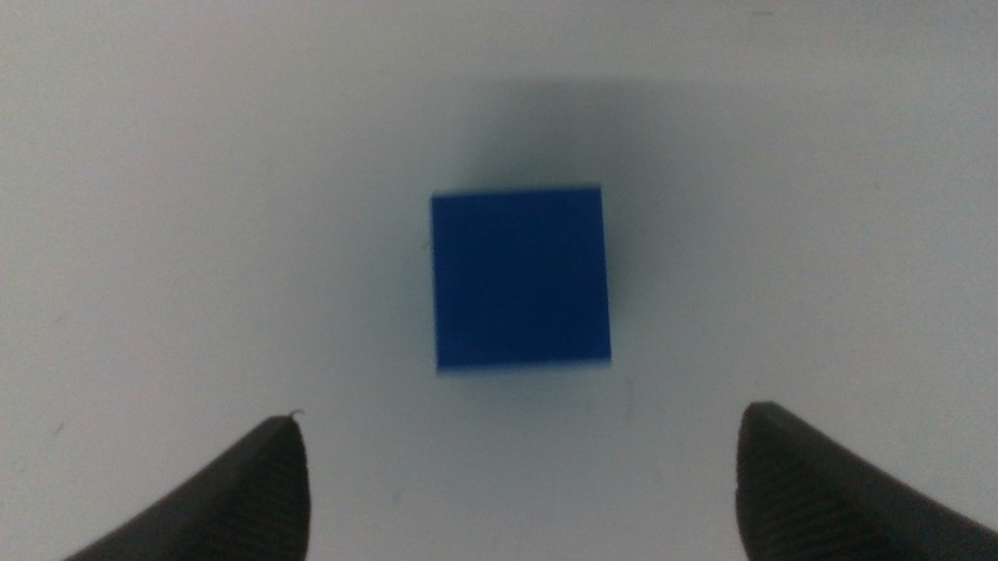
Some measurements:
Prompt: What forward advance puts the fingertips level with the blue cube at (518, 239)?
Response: 9.2 centimeters

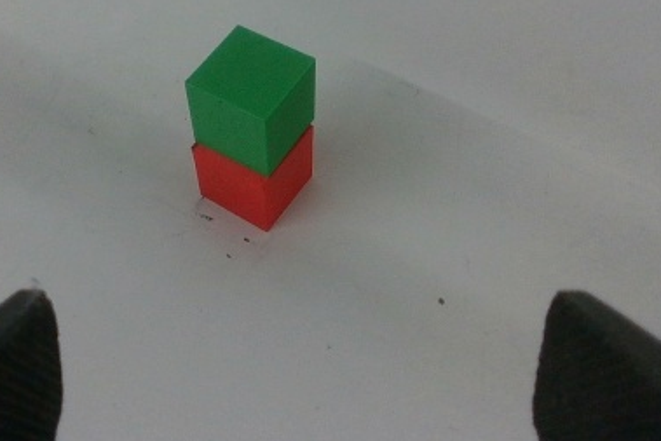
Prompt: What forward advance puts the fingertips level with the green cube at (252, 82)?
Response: 28.8 centimeters

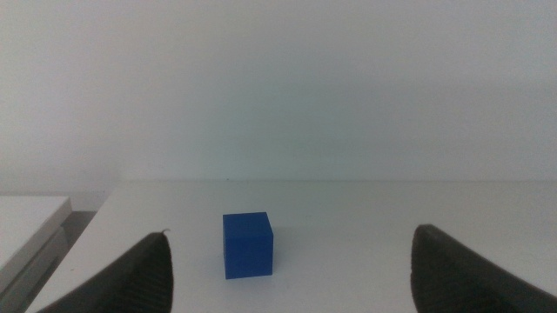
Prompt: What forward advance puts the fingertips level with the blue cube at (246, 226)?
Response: 26.9 centimeters

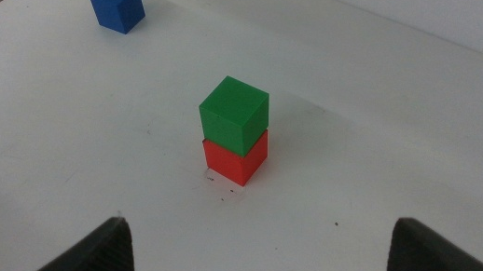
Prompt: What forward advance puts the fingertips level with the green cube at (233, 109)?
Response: 28.4 centimeters

